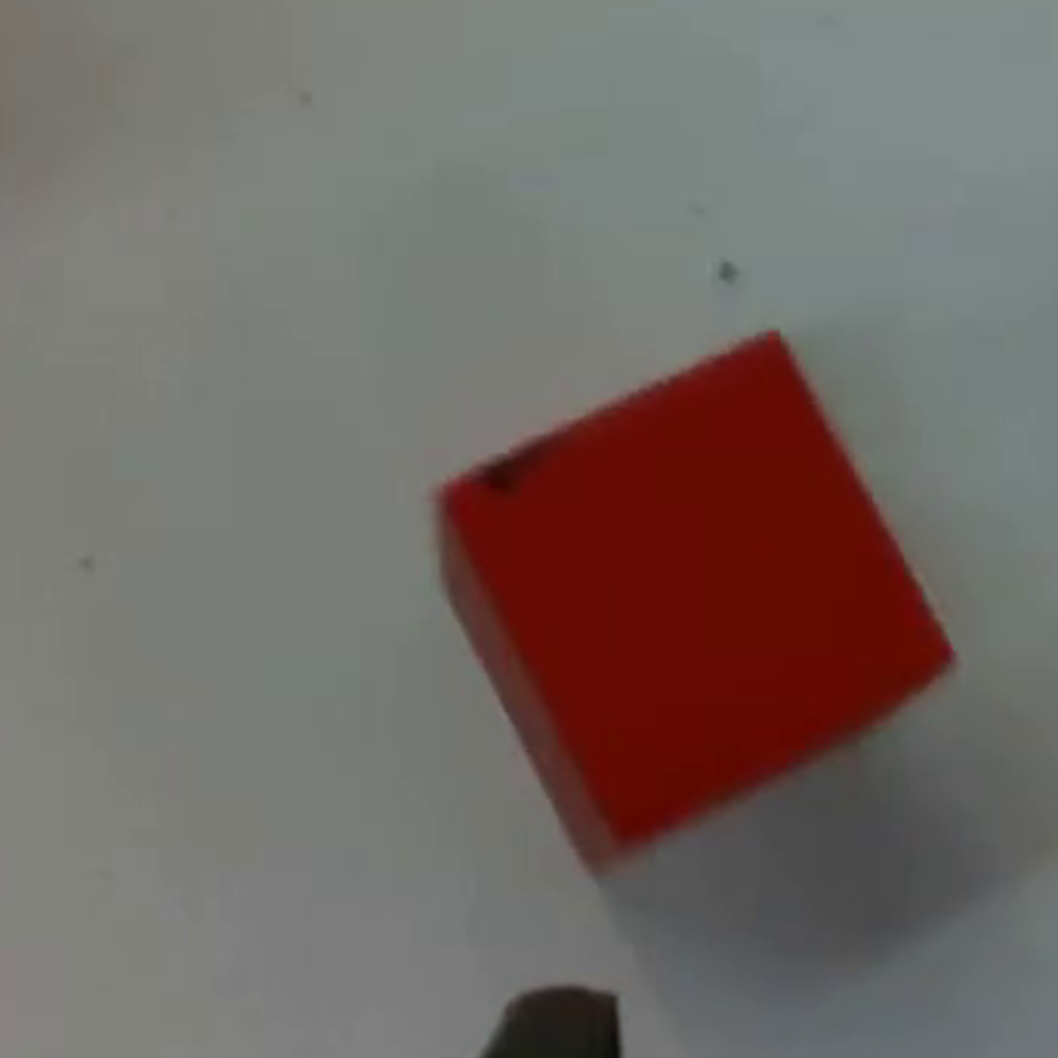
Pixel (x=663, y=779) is 5.0 cm above the table.
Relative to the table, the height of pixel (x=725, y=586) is 5.1 cm.
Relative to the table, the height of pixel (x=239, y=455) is 0.0 cm.
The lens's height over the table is 27.4 cm.
